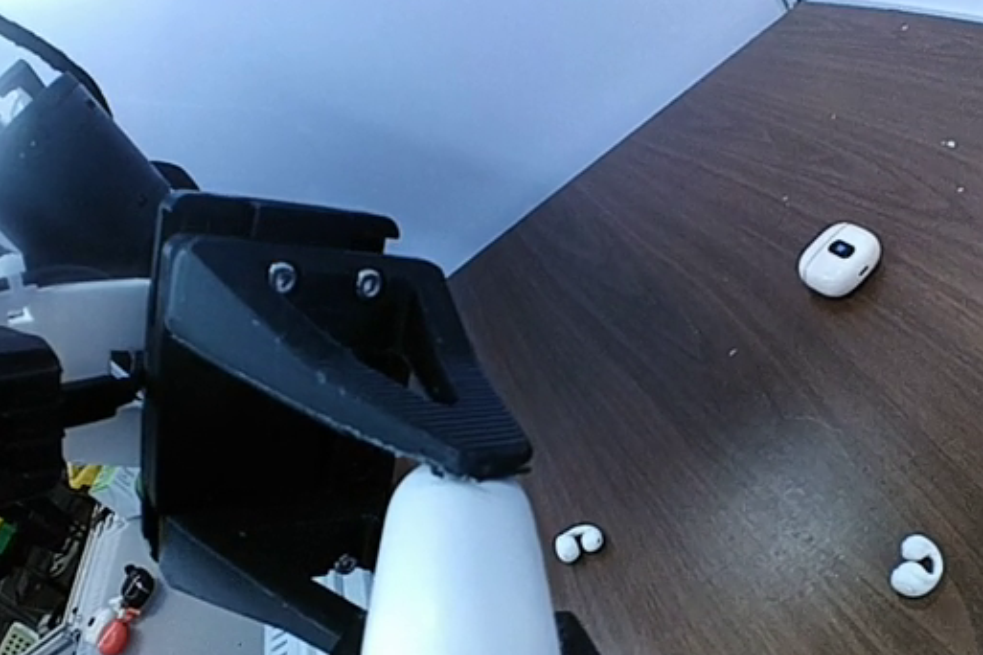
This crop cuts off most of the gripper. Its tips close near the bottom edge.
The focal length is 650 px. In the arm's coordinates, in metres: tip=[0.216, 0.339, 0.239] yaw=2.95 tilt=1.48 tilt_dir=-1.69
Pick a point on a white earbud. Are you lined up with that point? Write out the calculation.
White earbud: pixel (914, 581)
Going straight down, the gripper lands at: (460, 648)
Error right in the image ≈ 0.090 m
Error up in the image ≈ 0.070 m
Image right, in the arm's axes = (cos(yaw), sin(yaw)) = (cos(2.95), sin(2.95)) = (-0.982, 0.190)
Image up, in the arm's axes = (-sin(yaw), cos(yaw)) = (-0.190, -0.982)
Move = error right · image right + error up · image up = 0.090 · (-0.982, 0.190) + 0.070 · (-0.190, -0.982) = (-0.102, -0.052) m
Goal = tip + move = (0.216, 0.339) + (-0.102, -0.052) = (0.114, 0.287) m
Length of the move = √((-0.102)² + (-0.052)²) = 0.114 m
Lined up (within 0.02 m)? 0.114 ≥ 0.02, so no
